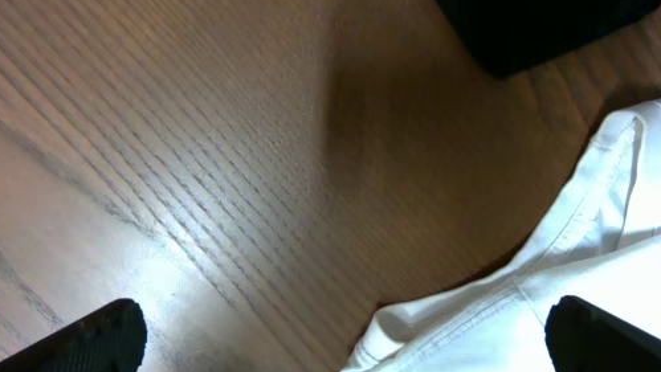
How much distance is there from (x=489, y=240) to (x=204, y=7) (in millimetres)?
181

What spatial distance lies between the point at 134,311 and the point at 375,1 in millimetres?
167

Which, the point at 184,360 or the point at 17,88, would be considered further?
the point at 184,360

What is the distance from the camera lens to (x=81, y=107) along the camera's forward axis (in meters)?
0.204

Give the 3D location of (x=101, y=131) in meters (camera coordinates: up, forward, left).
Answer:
(0.026, 0.207, 0.109)

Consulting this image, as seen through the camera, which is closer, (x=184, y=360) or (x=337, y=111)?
(x=337, y=111)

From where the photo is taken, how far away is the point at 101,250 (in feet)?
0.714

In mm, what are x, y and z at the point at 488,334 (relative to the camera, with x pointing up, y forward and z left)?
(-74, 214, -79)

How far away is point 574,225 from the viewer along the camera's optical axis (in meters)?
0.216

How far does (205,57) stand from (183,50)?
0.011m

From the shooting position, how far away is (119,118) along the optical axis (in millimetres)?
206

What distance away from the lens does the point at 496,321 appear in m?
0.211

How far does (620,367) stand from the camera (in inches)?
2.80

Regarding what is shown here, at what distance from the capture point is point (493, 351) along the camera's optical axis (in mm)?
218

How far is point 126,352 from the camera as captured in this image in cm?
9.1

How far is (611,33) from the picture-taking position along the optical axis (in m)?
0.204

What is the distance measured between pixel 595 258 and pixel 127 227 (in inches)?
9.17

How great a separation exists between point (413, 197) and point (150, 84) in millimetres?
139

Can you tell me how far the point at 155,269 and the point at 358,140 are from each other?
0.393 ft

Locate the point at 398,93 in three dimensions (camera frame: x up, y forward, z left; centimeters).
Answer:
(4.5, 20.7, -3.3)
